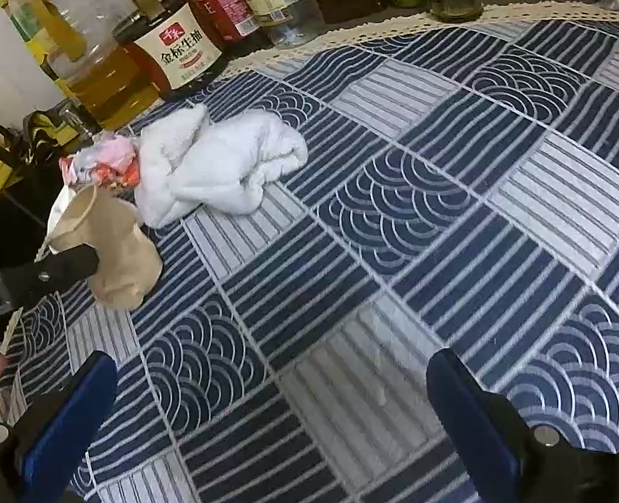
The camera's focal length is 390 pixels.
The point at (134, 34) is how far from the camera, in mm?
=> 332 mm.
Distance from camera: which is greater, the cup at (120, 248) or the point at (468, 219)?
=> The cup at (120, 248).
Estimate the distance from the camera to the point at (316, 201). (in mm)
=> 245 mm.
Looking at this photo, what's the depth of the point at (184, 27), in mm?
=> 345 mm.
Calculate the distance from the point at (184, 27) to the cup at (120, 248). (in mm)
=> 261 mm.
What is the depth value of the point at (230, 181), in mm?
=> 229 mm.
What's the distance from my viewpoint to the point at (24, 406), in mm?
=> 252 mm.
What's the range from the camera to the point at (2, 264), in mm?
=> 629 mm.
